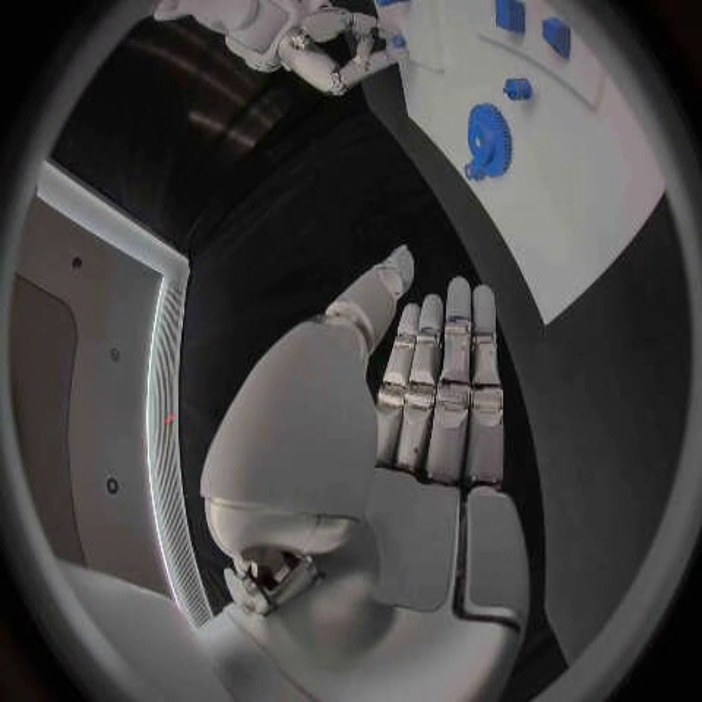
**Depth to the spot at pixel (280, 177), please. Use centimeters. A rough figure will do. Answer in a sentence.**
Looking through the camera, the spot at pixel (280, 177) is about 105 cm away.

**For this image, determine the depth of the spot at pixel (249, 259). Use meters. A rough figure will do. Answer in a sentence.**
The spot at pixel (249, 259) appears at a camera distance of 0.99 m.

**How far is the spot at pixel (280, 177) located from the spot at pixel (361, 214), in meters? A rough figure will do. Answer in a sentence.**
A string stretched from the spot at pixel (280, 177) to the spot at pixel (361, 214) would measure 0.73 m.

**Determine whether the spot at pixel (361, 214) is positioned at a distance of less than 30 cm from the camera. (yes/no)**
no

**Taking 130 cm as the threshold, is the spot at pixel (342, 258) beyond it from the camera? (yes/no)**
no

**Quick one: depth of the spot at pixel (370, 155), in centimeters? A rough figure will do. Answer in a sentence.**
The distance from the camera to the spot at pixel (370, 155) is 82 cm.

